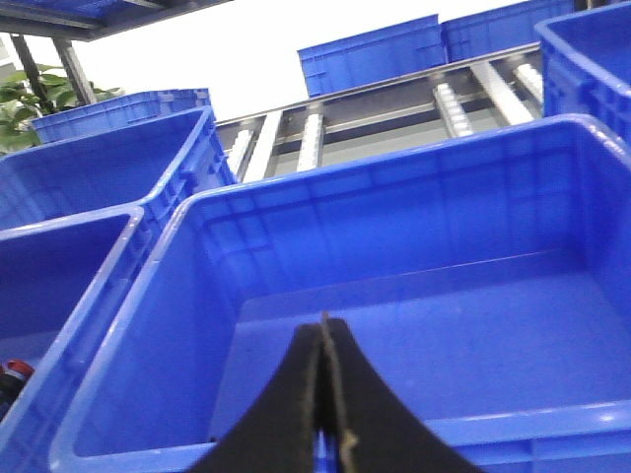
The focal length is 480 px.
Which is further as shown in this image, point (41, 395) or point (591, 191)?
point (591, 191)

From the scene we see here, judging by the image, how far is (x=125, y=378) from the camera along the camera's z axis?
1.217ft

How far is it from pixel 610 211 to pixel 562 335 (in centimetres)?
12.2

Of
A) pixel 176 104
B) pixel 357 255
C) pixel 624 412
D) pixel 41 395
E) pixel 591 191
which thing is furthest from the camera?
pixel 176 104

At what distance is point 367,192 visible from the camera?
0.524m

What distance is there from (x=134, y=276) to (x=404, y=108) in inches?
32.78

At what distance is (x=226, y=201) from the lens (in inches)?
21.36

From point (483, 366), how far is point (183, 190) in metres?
0.431

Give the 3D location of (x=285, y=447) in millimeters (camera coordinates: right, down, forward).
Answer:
(-4, 30, 67)

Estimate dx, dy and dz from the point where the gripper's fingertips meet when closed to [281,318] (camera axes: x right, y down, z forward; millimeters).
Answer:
(-40, 80, 464)

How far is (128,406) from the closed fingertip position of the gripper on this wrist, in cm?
30.6

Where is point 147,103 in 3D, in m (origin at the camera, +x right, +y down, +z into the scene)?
(-0.549, -0.403, 1.623)

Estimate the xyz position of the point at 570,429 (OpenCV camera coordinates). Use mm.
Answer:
(121, 96, 231)

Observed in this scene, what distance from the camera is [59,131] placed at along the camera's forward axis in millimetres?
1676

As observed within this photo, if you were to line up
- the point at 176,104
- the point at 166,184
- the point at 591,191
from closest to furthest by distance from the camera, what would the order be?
1. the point at 591,191
2. the point at 166,184
3. the point at 176,104

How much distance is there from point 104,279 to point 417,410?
31.3 cm

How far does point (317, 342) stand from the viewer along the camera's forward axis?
3.95 inches

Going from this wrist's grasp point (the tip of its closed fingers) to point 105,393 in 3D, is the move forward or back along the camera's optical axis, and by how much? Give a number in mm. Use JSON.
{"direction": "forward", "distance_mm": 229}

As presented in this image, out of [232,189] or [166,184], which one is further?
[166,184]

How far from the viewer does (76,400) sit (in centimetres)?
33.2

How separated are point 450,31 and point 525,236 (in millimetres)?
1389

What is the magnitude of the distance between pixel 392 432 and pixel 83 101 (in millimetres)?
2352

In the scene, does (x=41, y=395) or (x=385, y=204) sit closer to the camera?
(x=41, y=395)

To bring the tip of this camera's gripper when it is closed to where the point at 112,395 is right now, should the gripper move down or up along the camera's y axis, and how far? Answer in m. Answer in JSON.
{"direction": "down", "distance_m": 0.091}

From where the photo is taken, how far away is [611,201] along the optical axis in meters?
0.426

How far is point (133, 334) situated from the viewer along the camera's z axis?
0.393 metres

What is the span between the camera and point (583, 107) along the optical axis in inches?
23.23
